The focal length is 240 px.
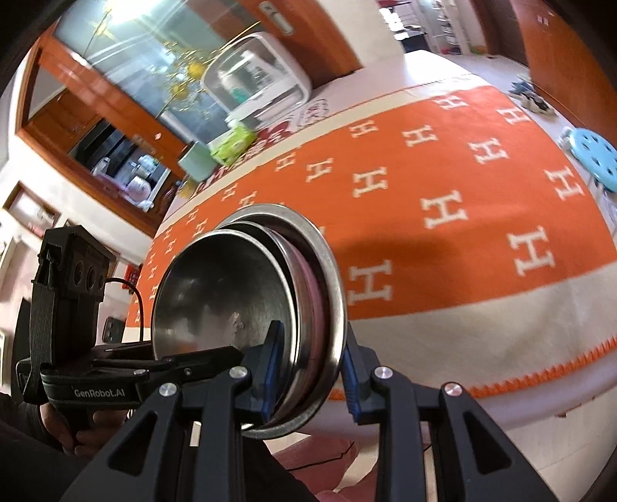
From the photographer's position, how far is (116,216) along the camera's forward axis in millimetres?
1299

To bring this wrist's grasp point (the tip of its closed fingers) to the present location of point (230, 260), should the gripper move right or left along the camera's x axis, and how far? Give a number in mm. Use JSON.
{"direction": "left", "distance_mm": 53}

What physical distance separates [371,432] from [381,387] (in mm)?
140

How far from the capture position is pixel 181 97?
26.11 inches

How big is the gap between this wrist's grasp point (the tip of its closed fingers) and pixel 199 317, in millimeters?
89

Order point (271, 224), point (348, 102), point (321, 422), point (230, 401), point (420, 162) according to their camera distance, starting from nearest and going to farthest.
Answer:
1. point (230, 401)
2. point (271, 224)
3. point (321, 422)
4. point (420, 162)
5. point (348, 102)

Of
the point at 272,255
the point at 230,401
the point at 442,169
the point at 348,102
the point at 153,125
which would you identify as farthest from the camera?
the point at 153,125

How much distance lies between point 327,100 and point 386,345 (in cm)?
60.8

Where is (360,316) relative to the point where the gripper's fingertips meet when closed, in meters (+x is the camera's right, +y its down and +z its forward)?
(0.048, 0.012, 0.092)

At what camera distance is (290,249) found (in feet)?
0.389

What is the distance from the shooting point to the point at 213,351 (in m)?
0.132

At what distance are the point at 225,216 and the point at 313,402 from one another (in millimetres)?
463

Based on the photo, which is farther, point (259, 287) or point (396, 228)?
point (396, 228)

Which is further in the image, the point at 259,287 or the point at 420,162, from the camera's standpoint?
the point at 420,162

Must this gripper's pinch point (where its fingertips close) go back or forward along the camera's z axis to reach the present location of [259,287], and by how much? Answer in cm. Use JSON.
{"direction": "forward", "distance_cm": 2.1}

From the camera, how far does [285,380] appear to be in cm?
9.6

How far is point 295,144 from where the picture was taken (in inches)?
18.47

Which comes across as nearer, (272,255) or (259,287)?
(272,255)

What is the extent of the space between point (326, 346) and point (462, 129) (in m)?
0.341

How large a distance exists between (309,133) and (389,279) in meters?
0.397

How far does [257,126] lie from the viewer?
0.661 meters

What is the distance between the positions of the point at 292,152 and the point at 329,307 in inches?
17.12

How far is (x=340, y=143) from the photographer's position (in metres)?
0.376

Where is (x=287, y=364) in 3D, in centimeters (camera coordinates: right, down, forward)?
(-1.0, 4.3, 9.7)

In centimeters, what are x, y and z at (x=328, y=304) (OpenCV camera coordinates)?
(0.9, 1.8, 11.2)

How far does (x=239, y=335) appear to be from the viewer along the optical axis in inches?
6.18

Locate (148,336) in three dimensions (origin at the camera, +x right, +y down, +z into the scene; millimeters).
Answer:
(-404, 175, 472)
